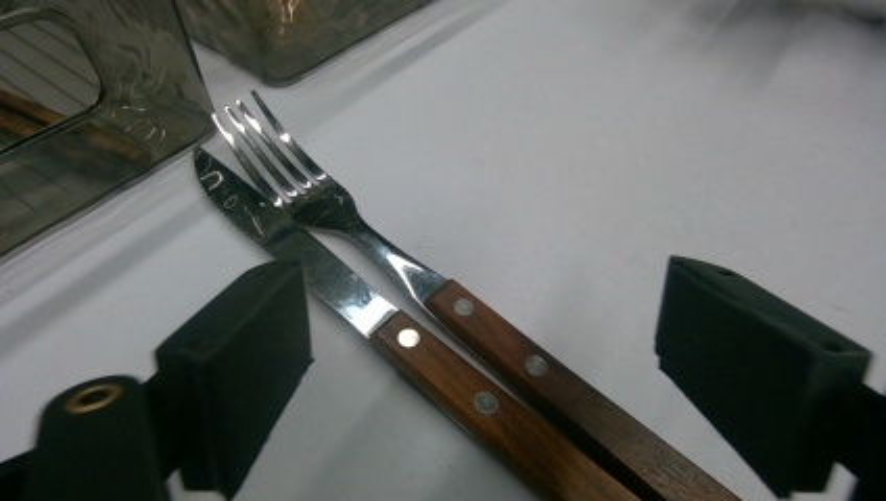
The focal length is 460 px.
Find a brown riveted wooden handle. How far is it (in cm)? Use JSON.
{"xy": [646, 464], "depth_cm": 11.3}
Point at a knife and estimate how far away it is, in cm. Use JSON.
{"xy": [527, 443], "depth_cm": 11.3}
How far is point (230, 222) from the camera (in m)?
0.159
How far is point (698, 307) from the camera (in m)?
0.081
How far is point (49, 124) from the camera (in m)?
0.137
